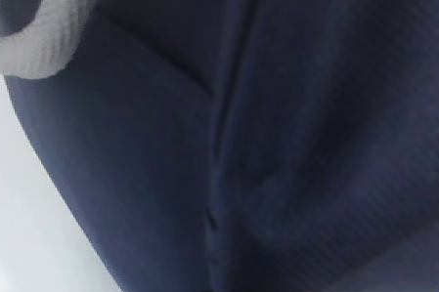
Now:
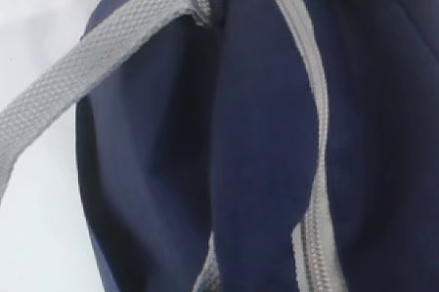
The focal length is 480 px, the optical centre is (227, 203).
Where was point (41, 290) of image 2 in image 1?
out of view
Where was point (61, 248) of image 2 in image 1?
out of view
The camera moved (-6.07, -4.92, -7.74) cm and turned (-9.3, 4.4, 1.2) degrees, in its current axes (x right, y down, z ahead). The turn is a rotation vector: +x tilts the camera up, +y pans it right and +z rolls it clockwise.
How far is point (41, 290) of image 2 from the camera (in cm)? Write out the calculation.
Same point in image 1: out of view, so can't triangulate
Depth ≈ 34.1 cm
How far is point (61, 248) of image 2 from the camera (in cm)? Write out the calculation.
Same point in image 1: out of view, so can't triangulate
Depth ≈ 34.8 cm
